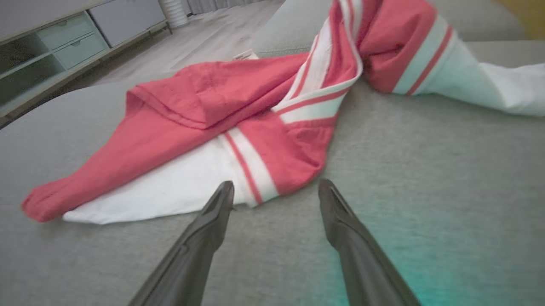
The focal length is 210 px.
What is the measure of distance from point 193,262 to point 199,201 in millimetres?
62

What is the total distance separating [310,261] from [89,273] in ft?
0.401

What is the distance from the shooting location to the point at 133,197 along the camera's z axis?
13.6 centimetres

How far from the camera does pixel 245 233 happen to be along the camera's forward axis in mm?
109

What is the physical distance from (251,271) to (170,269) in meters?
0.044

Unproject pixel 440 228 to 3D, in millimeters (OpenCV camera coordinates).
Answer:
(75, 26, 93)

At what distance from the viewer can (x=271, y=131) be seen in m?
0.142

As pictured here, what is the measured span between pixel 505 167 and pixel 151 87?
0.252 meters

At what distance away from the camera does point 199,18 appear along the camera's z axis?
288.4 cm

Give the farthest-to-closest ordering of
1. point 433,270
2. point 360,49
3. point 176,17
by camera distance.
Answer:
point 176,17 → point 360,49 → point 433,270

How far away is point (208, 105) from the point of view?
152 millimetres

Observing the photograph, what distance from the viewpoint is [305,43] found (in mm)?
430

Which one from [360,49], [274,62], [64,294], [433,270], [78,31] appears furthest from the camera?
[78,31]

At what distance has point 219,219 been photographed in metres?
0.085

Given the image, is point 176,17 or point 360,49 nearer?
point 360,49

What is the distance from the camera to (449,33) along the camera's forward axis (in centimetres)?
12.5

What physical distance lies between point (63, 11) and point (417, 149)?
110.27 inches

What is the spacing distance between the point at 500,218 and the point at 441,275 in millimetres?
41

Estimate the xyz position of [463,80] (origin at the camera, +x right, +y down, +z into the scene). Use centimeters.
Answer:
(12.2, -5.7, 13.0)

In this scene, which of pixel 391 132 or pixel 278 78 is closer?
pixel 391 132

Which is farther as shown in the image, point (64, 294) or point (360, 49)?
point (360, 49)

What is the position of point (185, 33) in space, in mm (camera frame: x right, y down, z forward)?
(-997, -1555, 2345)

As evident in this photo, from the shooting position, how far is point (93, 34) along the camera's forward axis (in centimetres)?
164.6
